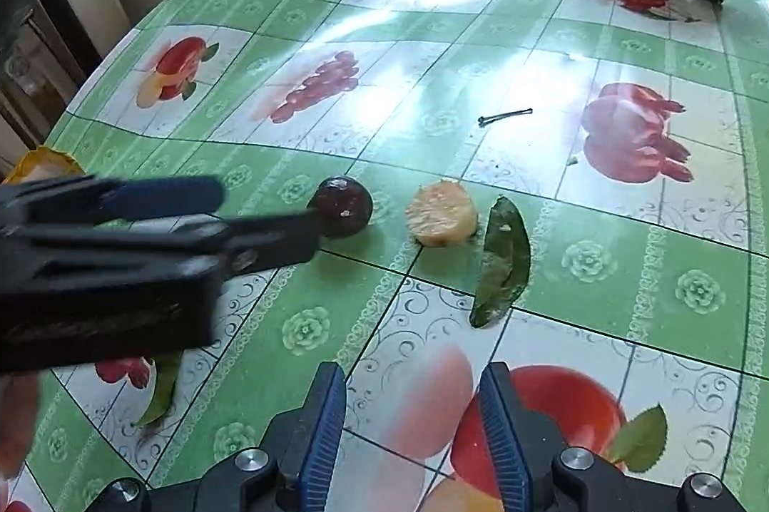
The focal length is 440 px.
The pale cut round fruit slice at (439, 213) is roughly 3 centimeters across.
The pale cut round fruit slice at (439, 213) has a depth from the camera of 19 centimeters.
